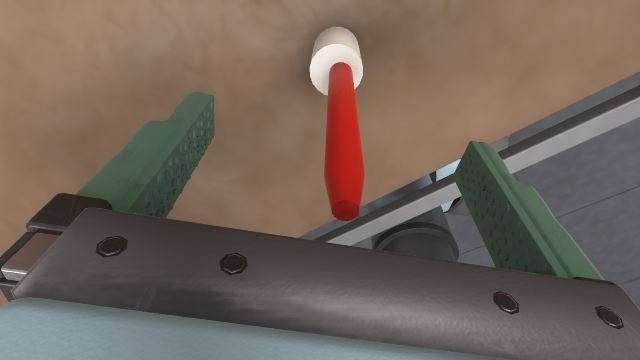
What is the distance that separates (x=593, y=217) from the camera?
1.394 metres

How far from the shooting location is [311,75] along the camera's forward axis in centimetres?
23.1

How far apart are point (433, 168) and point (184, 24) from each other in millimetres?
250

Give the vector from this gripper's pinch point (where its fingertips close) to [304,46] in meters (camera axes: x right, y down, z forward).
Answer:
(-0.022, -0.087, 0.117)

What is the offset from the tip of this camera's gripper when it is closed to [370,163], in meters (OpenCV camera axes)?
(0.040, 0.003, 0.179)

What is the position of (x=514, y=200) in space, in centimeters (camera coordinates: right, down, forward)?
(6.6, 0.7, 11.6)

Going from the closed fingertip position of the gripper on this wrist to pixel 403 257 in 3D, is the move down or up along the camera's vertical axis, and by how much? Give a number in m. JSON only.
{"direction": "down", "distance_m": 0.034}

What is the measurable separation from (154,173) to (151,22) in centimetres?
22.2

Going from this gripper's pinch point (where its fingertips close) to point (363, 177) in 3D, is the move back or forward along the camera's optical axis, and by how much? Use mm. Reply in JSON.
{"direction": "back", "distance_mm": 22}

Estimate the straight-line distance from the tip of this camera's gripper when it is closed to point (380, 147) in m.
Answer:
0.175

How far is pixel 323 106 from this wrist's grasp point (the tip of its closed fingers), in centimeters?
15.4

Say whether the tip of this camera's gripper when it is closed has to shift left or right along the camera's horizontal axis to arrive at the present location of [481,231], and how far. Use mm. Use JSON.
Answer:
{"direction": "right", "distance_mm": 51}

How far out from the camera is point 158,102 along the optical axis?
301 mm

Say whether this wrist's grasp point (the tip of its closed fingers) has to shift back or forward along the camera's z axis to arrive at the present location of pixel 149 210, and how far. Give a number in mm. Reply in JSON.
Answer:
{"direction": "back", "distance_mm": 58}

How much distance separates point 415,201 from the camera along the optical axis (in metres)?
0.338

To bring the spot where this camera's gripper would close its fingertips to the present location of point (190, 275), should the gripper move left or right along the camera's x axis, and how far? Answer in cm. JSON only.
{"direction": "left", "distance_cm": 3.1}

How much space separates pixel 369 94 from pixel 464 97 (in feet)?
0.263

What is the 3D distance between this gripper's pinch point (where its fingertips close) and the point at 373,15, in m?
0.149

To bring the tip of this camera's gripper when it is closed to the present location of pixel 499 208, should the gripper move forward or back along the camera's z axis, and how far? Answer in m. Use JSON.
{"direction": "back", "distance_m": 0.031}

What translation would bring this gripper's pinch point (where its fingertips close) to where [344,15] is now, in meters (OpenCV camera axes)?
(0.009, -0.104, 0.103)
